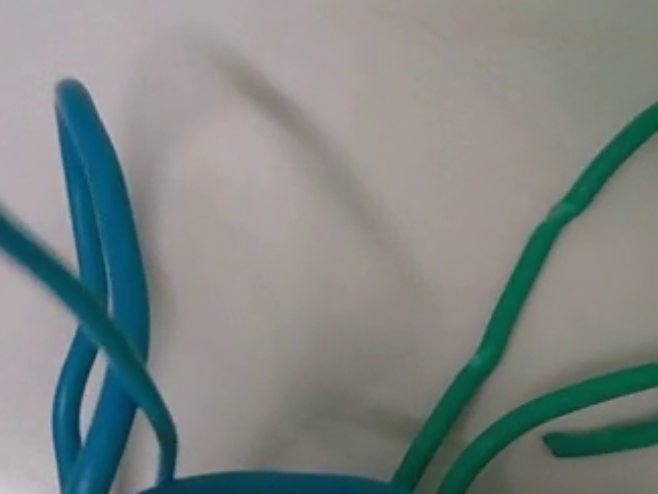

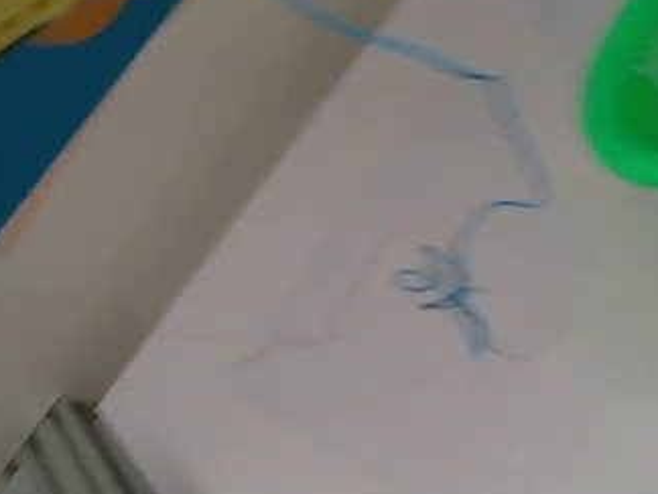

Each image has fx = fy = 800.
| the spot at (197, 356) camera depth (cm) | 62.6 |
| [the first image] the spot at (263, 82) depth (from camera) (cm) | 10.5 |
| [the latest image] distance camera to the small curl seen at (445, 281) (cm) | 48.3 |
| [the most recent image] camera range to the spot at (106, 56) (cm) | 68.1 |
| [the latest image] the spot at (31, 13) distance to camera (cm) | 25.4 |
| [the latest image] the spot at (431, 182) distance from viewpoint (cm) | 55.0 |
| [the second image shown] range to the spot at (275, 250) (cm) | 63.6 |
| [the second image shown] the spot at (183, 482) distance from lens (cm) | 54.6 |
